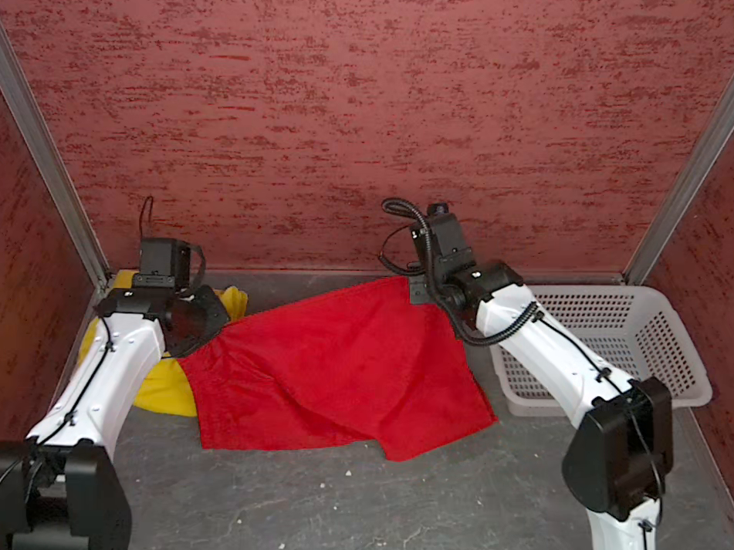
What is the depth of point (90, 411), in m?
0.503
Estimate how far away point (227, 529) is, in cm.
87.6
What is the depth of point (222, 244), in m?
1.212
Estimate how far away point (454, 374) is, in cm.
100.8
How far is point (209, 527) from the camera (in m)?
0.882
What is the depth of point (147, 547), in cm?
86.0
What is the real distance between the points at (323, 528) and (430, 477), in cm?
19.8
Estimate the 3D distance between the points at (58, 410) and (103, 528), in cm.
11.3
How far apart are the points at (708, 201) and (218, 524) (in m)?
1.050
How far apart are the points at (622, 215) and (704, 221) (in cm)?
14.7
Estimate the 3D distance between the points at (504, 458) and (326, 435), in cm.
31.1
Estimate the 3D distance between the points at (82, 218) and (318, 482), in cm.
72.4
